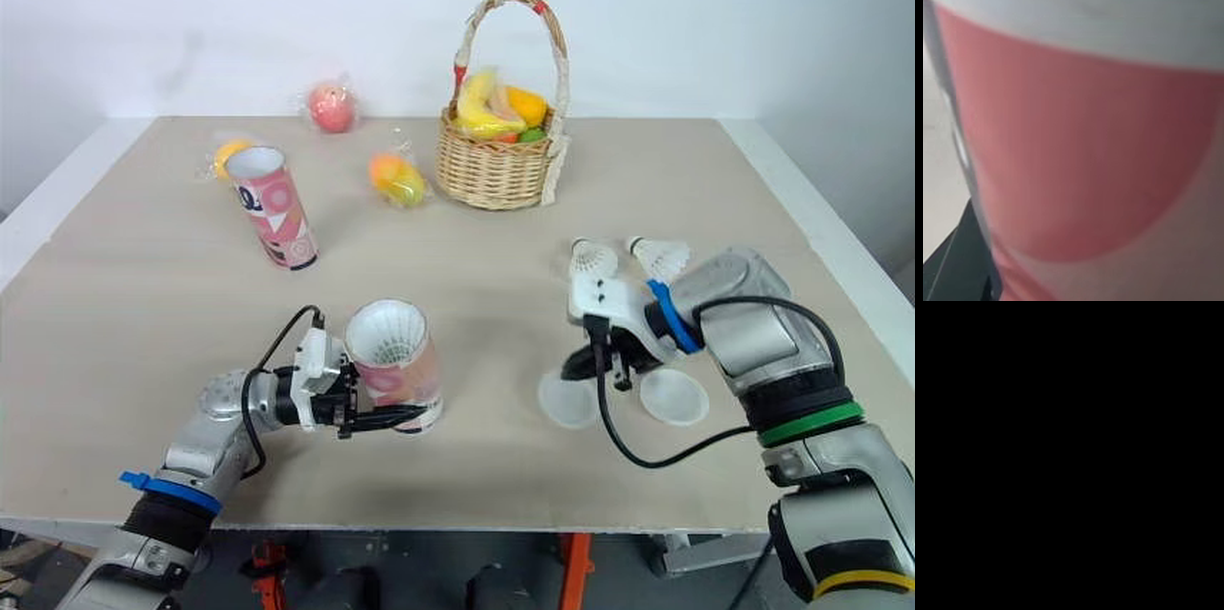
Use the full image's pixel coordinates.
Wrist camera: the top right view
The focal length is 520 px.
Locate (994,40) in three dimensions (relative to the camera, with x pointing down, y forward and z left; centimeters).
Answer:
(-1.0, 4.9, 0.7)

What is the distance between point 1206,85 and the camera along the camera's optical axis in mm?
43

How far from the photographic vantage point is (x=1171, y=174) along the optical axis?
0.047 meters

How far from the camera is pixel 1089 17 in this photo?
43 mm

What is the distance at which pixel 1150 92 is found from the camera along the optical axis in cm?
4.4

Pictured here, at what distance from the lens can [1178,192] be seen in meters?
0.048

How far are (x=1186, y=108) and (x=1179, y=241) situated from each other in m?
0.015

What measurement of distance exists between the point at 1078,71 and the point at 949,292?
3.4 centimetres

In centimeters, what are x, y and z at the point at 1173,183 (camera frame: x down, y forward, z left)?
(0.3, 4.8, -0.9)

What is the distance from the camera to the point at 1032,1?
44 millimetres

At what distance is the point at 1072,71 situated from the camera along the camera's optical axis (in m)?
0.045

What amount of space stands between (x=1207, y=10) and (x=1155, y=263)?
1.03 inches

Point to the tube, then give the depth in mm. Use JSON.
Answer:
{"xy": [1218, 176], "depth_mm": 47}

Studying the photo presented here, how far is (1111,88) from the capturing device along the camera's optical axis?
4.5cm
